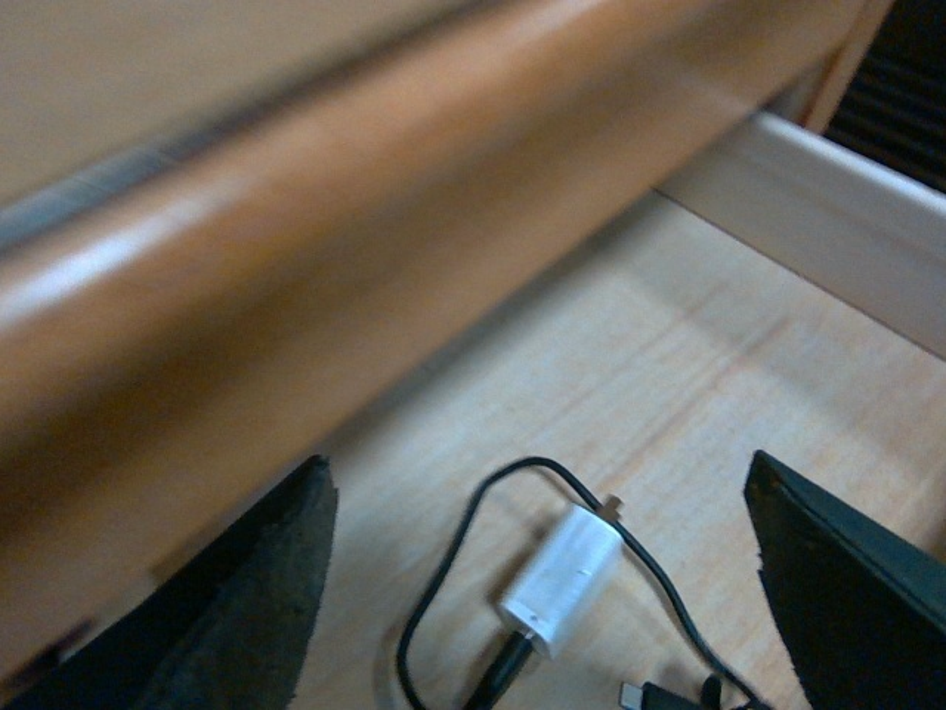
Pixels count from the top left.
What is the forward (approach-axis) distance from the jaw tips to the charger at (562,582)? I'd say 69 mm.
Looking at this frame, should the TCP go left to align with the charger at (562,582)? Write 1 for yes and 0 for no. 0
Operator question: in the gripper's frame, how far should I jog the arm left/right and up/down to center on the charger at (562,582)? It's 23 mm right and 112 mm down in the gripper's frame.
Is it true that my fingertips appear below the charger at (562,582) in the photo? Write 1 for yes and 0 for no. 0.
